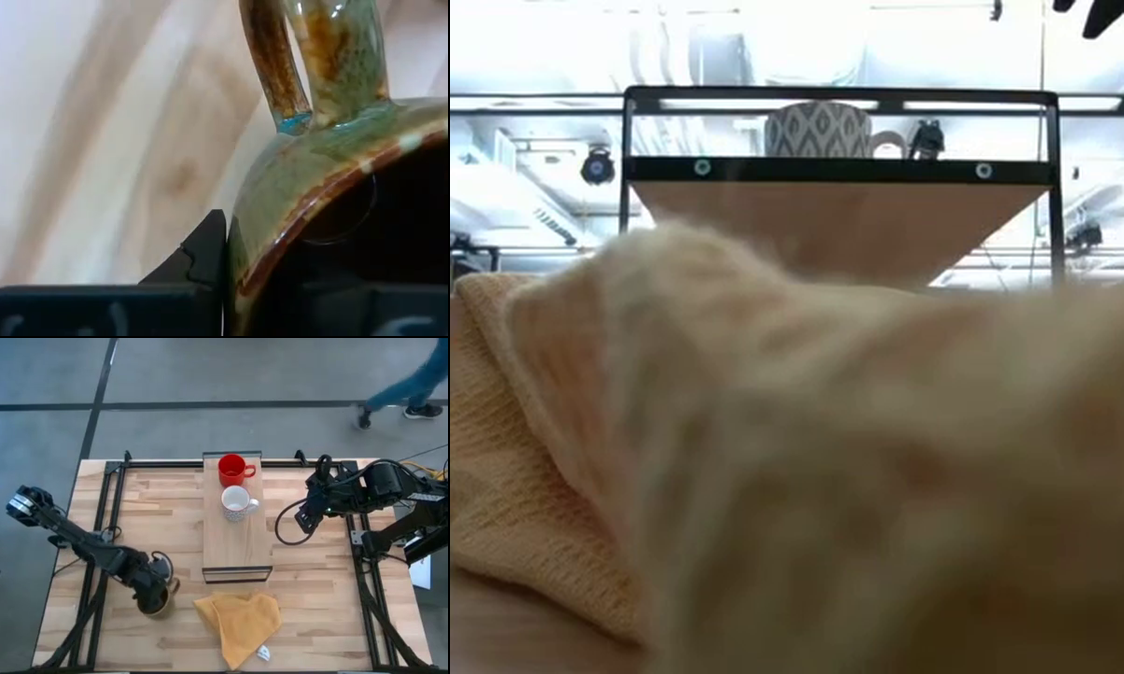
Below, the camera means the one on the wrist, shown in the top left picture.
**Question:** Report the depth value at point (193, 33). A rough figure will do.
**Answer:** 16 centimeters

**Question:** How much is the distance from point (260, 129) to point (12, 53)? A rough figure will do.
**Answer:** 14 centimeters

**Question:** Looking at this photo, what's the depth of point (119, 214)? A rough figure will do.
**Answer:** 17 centimeters

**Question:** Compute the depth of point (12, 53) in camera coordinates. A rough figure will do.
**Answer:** 14 centimeters

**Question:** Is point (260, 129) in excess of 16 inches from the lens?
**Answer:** No

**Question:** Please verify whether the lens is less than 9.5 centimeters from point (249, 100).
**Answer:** No

